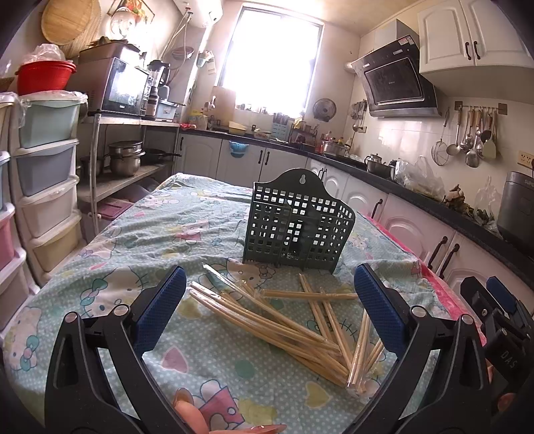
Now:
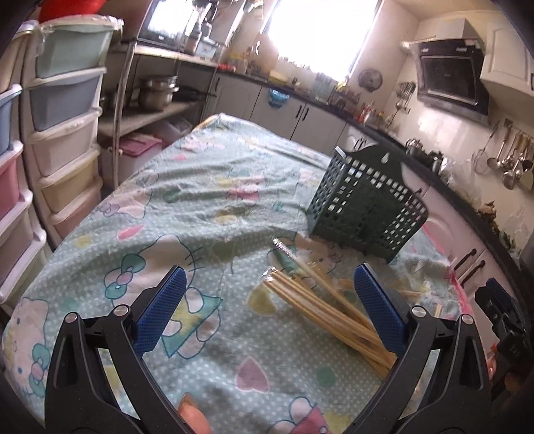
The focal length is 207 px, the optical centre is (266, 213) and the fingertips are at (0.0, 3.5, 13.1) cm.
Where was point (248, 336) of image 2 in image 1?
[175, 332]
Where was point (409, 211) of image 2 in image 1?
[341, 221]
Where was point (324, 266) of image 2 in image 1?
[254, 282]
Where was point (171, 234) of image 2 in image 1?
[125, 265]
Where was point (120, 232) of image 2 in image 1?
[92, 266]
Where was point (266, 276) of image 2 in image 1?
[191, 291]
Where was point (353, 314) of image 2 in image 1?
[278, 319]
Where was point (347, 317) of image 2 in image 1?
[271, 321]
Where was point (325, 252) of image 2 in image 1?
[256, 271]
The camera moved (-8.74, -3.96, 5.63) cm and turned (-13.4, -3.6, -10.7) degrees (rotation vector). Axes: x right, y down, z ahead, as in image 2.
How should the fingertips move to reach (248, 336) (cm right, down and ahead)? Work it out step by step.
Match in image 1: (175, 332)
Lens distortion: too large to triangulate
Depth ~ 15.0 cm
Right of the camera ~ -1.5 cm
Down from the camera ~ 10.3 cm
From the fingertips = (right, down, depth) - fingertips = (-1.5, 10.3, 15.0) - (0.0, 3.5, 13.1) = (-1.5, 6.8, 1.9) cm
If I closed now, would that point be between the fingertips? no
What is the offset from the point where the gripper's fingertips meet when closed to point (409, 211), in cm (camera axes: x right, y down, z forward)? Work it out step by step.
Match in image 1: (341, 221)
Lens distortion: too large to triangulate
Depth ~ 25.6 cm
Right of the camera ~ 21.5 cm
Down from the camera ~ -0.2 cm
From the fingertips = (right, down, depth) - fingertips = (21.5, -0.2, 25.6) - (0.0, 3.5, 13.1) = (21.5, -3.7, 12.5) cm
If I closed now, would that point be between the fingertips? no
